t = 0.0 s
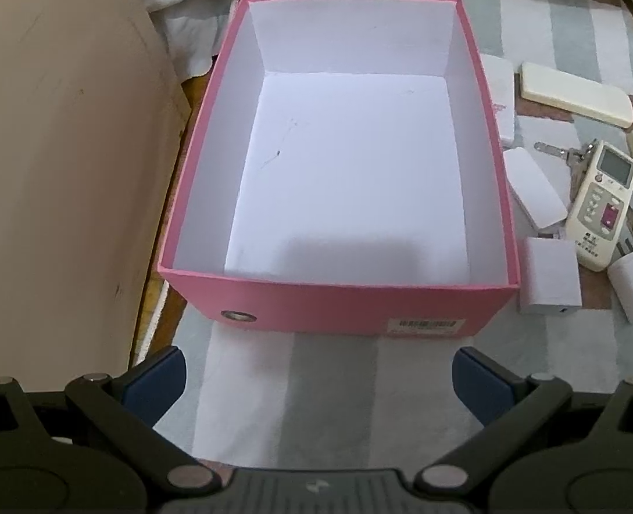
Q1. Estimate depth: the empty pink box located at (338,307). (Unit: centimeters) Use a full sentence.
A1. The empty pink box located at (338,307) appears at a camera distance of 26.1cm.

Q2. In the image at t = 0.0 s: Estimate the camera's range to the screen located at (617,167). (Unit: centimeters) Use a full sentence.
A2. Seen from the camera, the screen located at (617,167) lies at a depth of 34.3cm.

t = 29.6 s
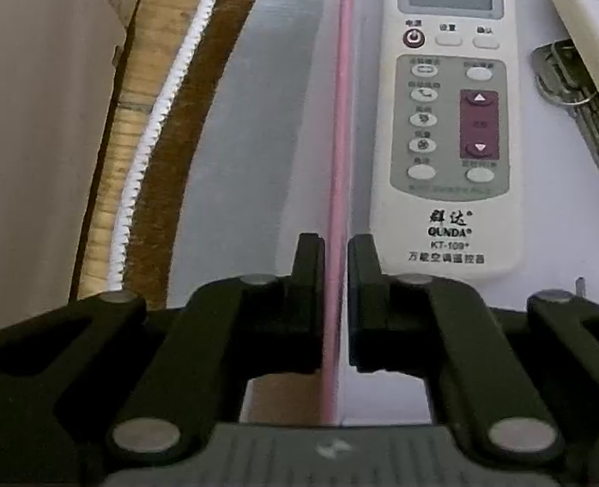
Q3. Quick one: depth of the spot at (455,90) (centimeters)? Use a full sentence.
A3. In this image, the depth of the spot at (455,90) is roughly 21.3cm.

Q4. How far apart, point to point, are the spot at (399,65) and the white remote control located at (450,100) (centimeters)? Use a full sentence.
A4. The real-world distance between the spot at (399,65) and the white remote control located at (450,100) is approximately 2.2cm.

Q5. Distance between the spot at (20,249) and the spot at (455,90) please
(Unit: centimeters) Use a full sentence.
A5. distance from the spot at (20,249) to the spot at (455,90) is roughly 15.4cm

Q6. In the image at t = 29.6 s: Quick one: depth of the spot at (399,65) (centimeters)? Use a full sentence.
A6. The estimated depth of the spot at (399,65) from the camera is 21.6cm.

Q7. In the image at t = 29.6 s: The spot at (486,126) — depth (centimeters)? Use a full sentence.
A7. The spot at (486,126) sits 20.9cm from the camera.

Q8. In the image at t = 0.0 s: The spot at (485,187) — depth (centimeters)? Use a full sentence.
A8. Relative to the camera, the spot at (485,187) sits at a depth of 27.8cm.

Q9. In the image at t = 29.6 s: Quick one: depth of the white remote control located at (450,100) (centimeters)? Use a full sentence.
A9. The z-distance from the camera to the white remote control located at (450,100) is 21.2cm.

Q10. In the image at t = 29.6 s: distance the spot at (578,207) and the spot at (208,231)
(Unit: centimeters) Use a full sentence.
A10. The real-world distance between the spot at (578,207) and the spot at (208,231) is approximately 13.3cm.

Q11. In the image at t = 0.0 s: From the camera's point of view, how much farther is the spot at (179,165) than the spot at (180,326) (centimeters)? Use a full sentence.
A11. The offset in depth of the spot at (179,165) relative to the spot at (180,326) is 7.5cm.

